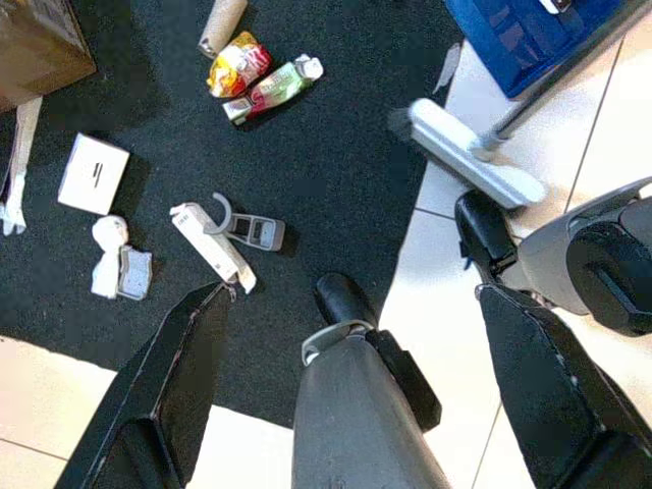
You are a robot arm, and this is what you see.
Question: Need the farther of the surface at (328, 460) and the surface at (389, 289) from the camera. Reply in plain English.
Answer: Between the surface at (328, 460) and the surface at (389, 289), the more distant from the lens is the surface at (389, 289).

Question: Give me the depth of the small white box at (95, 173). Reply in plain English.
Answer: The range from the camera to the small white box at (95, 173) is 23.6 inches.

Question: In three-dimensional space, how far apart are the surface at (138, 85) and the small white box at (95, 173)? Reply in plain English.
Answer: The vector from the surface at (138, 85) to the small white box at (95, 173) has a length of 6.1 inches.

